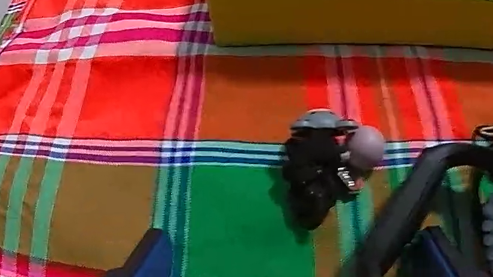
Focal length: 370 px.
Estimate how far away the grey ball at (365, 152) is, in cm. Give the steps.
Real span ≈ 1.6 cm
Edge pixels: (365, 125), (365, 171)
Span in the image = 171 − 125 = 46 px
Depth = focal length × real span ÷ span in the image = 370 × 1.6 ÷ 46 = 12.9 cm
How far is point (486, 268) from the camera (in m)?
0.110
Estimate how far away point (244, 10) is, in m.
0.143
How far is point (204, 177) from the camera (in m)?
0.130
